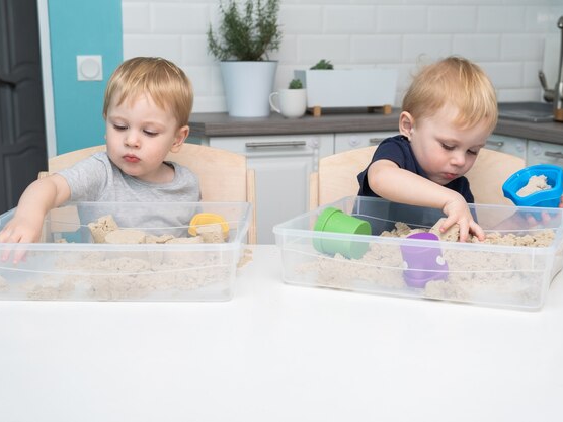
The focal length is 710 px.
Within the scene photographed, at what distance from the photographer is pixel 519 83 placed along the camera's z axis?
3.53 metres

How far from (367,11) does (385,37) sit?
0.49 ft

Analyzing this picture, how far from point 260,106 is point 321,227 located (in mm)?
1856

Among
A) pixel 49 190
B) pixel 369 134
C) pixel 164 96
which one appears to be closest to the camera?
pixel 49 190

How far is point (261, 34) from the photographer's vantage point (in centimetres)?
291

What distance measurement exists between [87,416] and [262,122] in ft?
6.68

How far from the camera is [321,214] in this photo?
3.60 ft

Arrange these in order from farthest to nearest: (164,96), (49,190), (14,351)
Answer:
(164,96)
(49,190)
(14,351)

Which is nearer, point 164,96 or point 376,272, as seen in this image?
point 376,272

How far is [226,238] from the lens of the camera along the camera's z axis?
3.66ft

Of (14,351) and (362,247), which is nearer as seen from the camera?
(14,351)

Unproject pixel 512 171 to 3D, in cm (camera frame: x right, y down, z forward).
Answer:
(54, -9, 166)

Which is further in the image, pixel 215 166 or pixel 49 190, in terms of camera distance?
pixel 215 166

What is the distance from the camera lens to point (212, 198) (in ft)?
5.38

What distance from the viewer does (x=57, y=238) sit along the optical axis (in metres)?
1.16

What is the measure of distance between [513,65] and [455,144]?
7.63 feet

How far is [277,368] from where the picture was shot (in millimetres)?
765

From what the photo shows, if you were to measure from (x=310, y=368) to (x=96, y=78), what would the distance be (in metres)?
2.34

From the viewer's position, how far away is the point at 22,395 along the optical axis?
0.70 m

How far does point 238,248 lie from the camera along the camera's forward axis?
0.97 m

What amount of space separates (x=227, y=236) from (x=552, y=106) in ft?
8.68

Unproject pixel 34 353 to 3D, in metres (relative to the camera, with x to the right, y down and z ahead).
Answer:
(-0.28, 0.16, 0.80)

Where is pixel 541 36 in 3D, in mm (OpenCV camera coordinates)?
(1283, -860, 3533)
